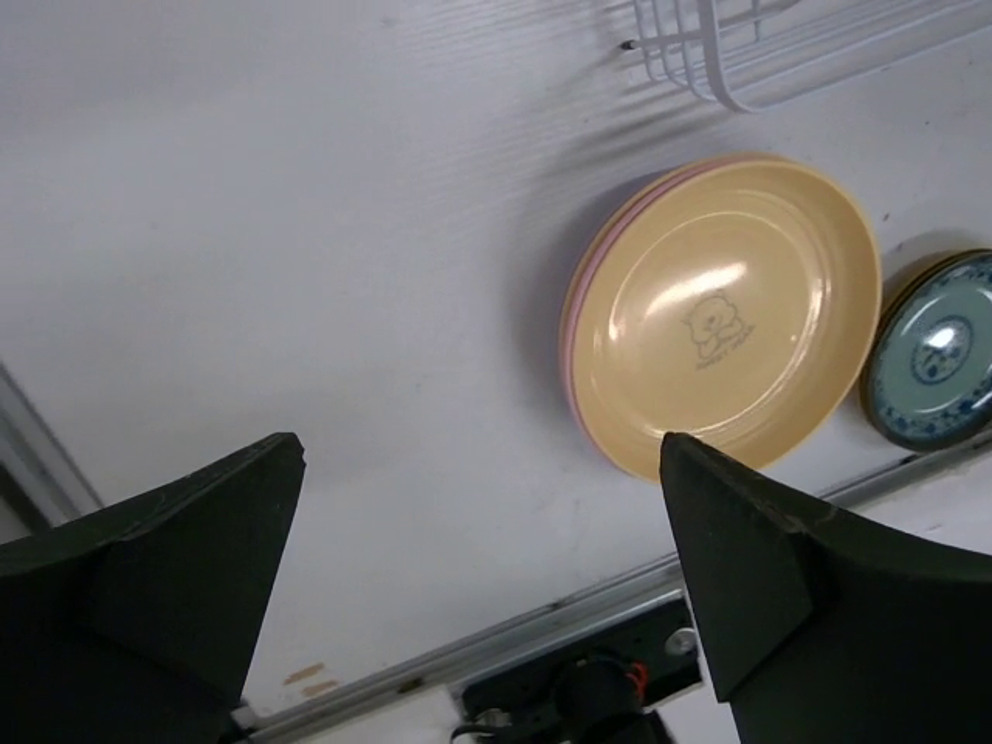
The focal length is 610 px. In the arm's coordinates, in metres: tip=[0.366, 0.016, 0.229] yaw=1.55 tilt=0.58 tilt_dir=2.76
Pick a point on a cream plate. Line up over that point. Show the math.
Cream plate: pixel (729, 316)
Spot straight below the gripper: (406, 283)
Error right in the image ≈ 0.203 m
Error up in the image ≈ -0.030 m
Image right, in the arm's axes = (cos(yaw), sin(yaw)) = (cos(1.55), sin(1.55)) = (0.021, 1.000)
Image up, in the arm's axes = (-sin(yaw), cos(yaw)) = (-1.000, 0.021)
Move = error right · image right + error up · image up = 0.203 · (0.021, 1.000) + (-0.030) · (-1.000, 0.021) = (0.034, 0.202) m
Target = tip + move = (0.366, 0.016) + (0.034, 0.202) = (0.400, 0.218) m
Length of the move = √(0.034² + 0.202²) = 0.205 m
Lined up already (within 0.02 m)? 0.205 ≥ 0.02, so no
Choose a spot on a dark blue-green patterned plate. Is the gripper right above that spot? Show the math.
Dark blue-green patterned plate: pixel (927, 372)
Spot straight below the gripper: (406, 283)
Error right in the image ≈ 0.377 m
Error up in the image ≈ -0.084 m
Image right, in the arm's axes = (cos(yaw), sin(yaw)) = (cos(1.55), sin(1.55)) = (0.021, 1.000)
Image up, in the arm's axes = (-sin(yaw), cos(yaw)) = (-1.000, 0.021)
Move = error right · image right + error up · image up = 0.377 · (0.021, 1.000) + (-0.084) · (-1.000, 0.021) = (0.092, 0.375) m
Target = tip + move = (0.366, 0.016) + (0.092, 0.375) = (0.458, 0.391) m
Length of the move = √(0.092² + 0.375²) = 0.386 m
Lined up (within 0.02 m)? 0.386 ≥ 0.02, so no
